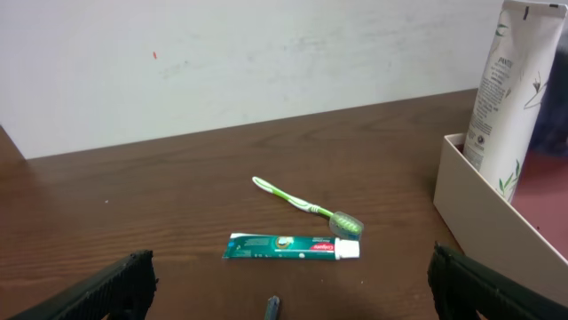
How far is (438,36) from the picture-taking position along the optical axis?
552 millimetres

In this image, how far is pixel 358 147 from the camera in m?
0.480

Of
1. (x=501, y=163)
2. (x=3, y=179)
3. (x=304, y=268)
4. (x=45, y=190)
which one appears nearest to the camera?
(x=501, y=163)

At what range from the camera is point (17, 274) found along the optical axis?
1.115 ft

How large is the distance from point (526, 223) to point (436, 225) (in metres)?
0.130

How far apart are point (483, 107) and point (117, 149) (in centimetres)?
63.8

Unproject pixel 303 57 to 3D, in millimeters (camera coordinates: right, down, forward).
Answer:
(34, -199, 556)

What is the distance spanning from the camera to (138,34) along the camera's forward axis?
0.516m

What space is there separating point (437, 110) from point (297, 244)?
0.418 metres

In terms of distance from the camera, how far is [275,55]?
55.0 centimetres

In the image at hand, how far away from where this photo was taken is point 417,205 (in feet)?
1.133

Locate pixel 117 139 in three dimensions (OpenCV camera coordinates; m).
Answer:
(-0.365, -0.046, 0.619)

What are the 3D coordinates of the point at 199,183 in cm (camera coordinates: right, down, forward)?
(-13.7, 3.6, 45.2)

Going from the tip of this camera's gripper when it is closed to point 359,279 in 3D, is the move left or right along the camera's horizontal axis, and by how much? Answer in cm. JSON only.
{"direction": "right", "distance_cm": 7.1}

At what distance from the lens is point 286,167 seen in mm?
458

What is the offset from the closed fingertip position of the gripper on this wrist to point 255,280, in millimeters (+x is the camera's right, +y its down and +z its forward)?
(-30, 86, 192)

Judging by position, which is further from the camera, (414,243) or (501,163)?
(414,243)

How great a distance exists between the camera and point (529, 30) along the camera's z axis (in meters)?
0.201

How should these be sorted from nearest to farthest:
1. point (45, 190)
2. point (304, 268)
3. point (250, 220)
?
point (304, 268) < point (250, 220) < point (45, 190)

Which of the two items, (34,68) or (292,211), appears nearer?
(292,211)

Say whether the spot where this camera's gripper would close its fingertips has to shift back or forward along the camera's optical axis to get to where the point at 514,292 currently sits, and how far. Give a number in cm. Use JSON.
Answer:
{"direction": "back", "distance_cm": 3.3}

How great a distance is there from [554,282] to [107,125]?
2.305ft

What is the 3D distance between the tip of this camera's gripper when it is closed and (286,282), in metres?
0.204

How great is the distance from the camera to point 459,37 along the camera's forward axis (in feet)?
1.825

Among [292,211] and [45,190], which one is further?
[45,190]

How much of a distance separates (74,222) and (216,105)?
12.55 inches

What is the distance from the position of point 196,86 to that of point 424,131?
0.434 m
